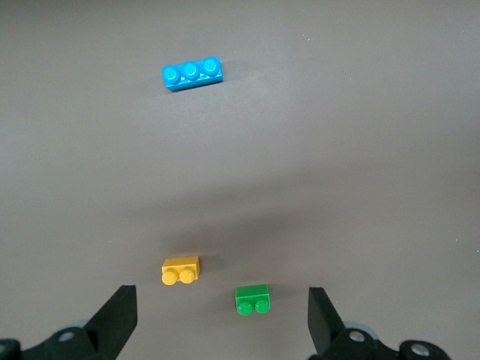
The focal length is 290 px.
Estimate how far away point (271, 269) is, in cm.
57.4
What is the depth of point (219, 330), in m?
0.594
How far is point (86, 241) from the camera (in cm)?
54.9
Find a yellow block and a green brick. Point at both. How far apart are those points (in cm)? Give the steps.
Yellow block: pixel (177, 269), depth: about 52.0 cm
Green brick: pixel (253, 296), depth: about 54.3 cm
Difference across the image: about 14.9 cm
Depth difference = 54.3 - 52.0 = 2.3 cm
Straight-line distance = sqrt(difference across the image^2 + depth difference^2) = sqrt(14.9^2 + 2.3^2) = 15.1 cm
